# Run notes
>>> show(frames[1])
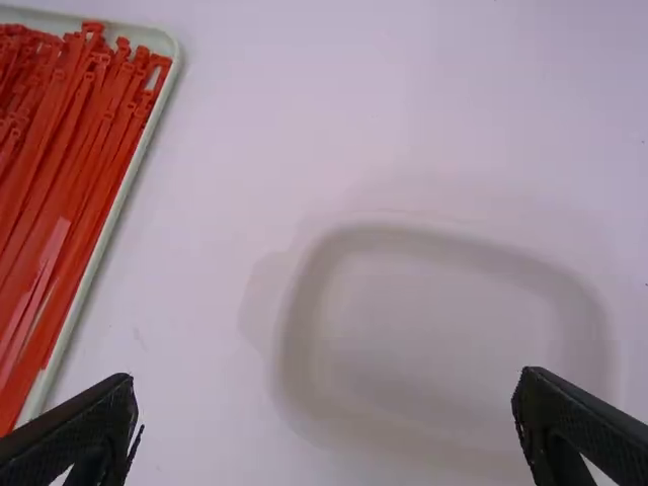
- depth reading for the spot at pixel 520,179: 29cm
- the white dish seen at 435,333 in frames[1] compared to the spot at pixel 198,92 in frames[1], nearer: the white dish seen at 435,333 in frames[1]
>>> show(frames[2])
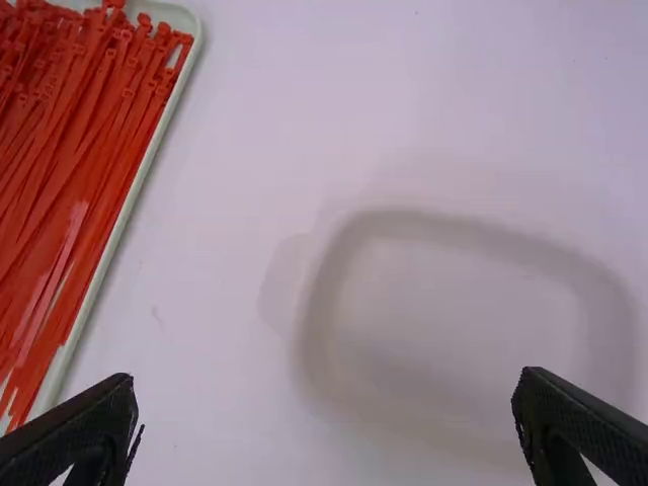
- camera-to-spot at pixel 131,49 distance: 33cm
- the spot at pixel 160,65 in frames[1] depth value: 34cm
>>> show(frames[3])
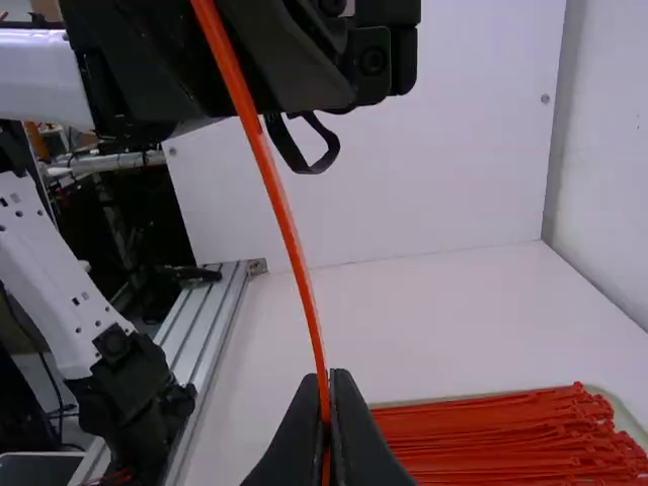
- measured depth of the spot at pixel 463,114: 76cm
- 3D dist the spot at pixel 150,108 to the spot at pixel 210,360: 57cm
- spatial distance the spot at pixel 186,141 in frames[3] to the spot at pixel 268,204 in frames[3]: 20cm
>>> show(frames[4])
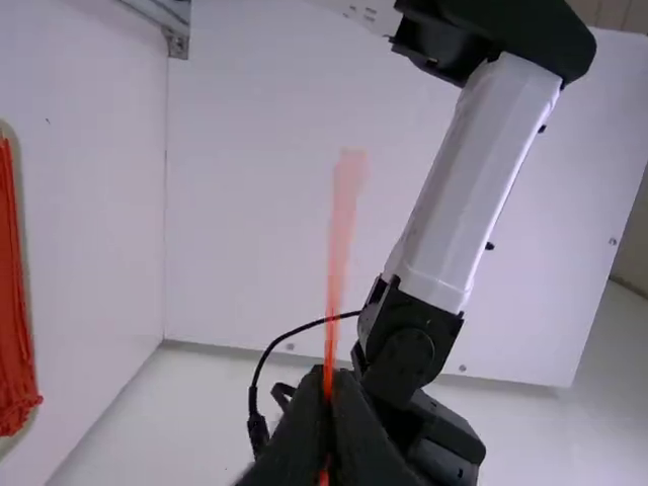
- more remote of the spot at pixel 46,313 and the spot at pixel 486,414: the spot at pixel 486,414
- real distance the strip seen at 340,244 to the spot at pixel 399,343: 60cm
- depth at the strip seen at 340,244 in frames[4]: 86cm
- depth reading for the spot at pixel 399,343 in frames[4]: 26cm
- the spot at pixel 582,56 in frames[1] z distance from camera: 31cm
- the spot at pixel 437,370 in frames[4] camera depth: 27cm
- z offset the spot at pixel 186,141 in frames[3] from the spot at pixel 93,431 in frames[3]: 37cm
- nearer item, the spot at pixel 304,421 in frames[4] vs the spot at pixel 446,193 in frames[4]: the spot at pixel 304,421 in frames[4]
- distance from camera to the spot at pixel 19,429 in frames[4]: 47cm
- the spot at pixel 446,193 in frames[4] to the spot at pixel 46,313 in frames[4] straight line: 51cm
